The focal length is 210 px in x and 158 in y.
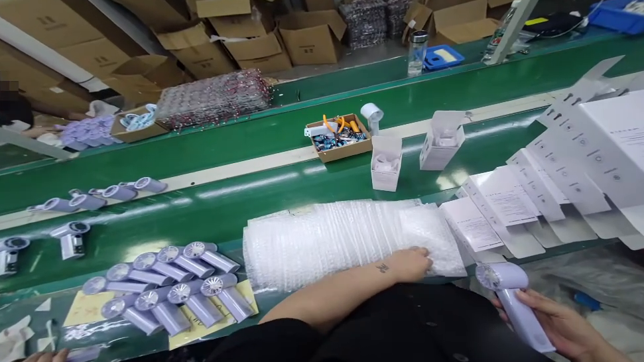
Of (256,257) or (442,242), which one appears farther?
(256,257)

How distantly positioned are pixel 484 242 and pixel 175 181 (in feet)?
3.505

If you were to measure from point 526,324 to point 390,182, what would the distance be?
0.434 m

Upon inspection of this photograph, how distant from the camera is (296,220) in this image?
58.3cm

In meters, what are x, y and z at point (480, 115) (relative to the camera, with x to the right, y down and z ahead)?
(0.594, -0.330, 0.708)

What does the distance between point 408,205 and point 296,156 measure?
0.459m

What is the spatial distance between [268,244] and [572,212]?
691mm

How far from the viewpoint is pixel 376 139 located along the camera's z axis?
1.672ft

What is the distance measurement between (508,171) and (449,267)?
1.085ft

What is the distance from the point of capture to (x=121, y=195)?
34.47 inches

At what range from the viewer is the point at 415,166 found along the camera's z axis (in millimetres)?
707

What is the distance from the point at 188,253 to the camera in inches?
24.63

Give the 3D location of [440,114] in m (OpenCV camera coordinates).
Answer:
(0.295, -0.220, 0.487)

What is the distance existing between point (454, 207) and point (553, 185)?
0.653ft

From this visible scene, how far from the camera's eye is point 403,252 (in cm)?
41.4

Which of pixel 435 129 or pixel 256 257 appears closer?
pixel 435 129

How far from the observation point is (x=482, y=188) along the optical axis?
431mm

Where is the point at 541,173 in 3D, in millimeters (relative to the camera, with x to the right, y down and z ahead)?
(430, -20, 344)

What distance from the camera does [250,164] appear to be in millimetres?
856

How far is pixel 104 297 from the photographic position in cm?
70.1
